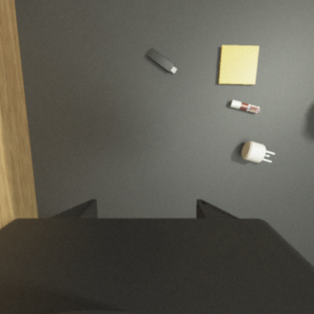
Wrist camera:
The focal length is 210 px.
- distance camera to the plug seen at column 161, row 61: 32 centimeters
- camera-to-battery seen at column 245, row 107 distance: 33 centimeters
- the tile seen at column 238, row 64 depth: 32 centimeters
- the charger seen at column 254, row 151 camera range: 32 centimeters
